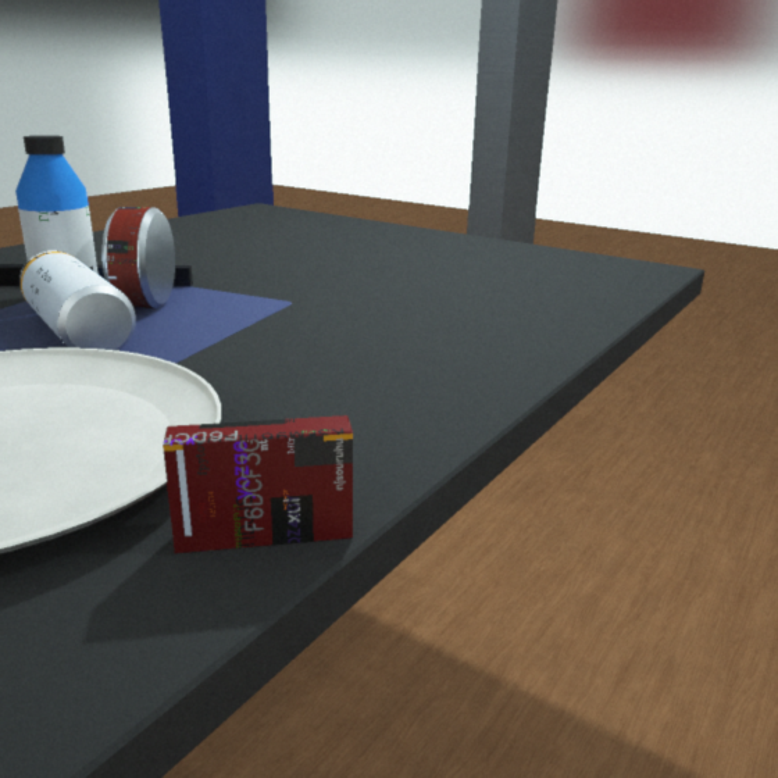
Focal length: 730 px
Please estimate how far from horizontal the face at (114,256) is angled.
75°
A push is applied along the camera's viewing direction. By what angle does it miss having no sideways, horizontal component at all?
67°
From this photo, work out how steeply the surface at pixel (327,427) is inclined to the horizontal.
2°
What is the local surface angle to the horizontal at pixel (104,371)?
24°
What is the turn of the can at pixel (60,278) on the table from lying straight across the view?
54°
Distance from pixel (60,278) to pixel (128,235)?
8 cm
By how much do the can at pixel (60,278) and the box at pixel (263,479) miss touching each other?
24 cm
